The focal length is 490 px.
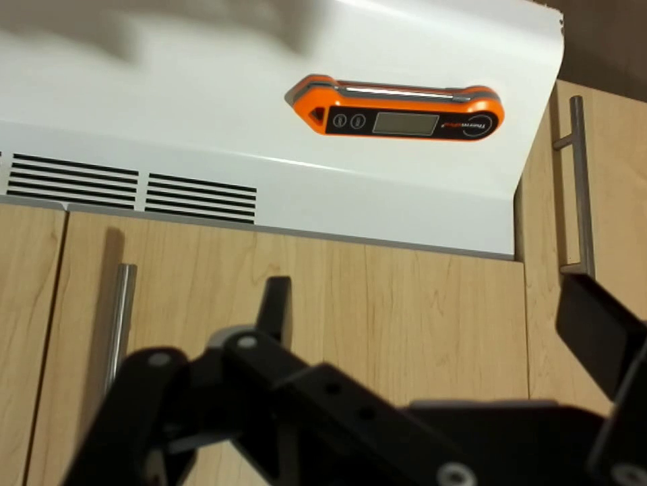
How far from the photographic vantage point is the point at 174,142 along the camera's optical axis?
15.23 inches

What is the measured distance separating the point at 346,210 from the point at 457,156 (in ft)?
0.35

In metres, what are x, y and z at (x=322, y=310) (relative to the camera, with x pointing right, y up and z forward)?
(-0.001, -0.053, 0.392)

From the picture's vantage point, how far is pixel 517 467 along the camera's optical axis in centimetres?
8.0

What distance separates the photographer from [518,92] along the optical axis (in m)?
0.36

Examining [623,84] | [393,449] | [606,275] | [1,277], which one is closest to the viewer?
[393,449]

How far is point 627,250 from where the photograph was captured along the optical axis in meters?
0.50

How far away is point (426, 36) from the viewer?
0.32 metres

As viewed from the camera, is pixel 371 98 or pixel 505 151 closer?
pixel 371 98

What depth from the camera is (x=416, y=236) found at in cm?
44.2

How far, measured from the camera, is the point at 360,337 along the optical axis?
398mm

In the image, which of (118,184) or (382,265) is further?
(382,265)

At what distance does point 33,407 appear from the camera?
1.055ft

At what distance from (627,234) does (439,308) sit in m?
0.24

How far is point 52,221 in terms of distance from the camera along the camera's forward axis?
0.35 metres

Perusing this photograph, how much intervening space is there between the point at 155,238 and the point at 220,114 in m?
0.10

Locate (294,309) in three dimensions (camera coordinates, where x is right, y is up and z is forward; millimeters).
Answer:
(-23, -52, 386)

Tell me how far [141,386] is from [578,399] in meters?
0.46

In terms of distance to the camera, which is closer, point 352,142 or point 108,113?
point 108,113

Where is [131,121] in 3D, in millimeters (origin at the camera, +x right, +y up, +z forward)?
(-140, 89, 366)

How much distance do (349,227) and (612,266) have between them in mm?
282

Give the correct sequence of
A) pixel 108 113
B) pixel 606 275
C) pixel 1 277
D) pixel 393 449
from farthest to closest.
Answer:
pixel 606 275, pixel 108 113, pixel 1 277, pixel 393 449

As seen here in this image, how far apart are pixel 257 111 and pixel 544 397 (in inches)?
13.80
